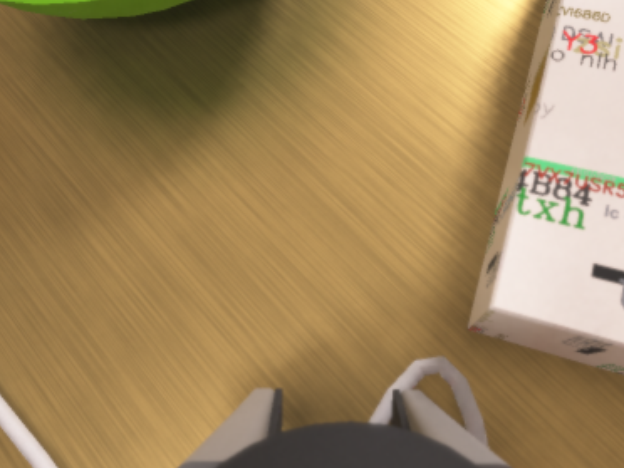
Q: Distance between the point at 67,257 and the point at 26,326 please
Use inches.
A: ~1.1 in
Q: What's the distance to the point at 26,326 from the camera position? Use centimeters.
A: ~18.8 cm
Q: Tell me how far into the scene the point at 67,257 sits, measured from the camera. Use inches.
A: ~7.6 in
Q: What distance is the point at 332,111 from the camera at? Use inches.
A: ~7.6 in
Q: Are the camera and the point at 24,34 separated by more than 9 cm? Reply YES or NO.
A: YES
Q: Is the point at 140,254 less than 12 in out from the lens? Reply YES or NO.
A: YES
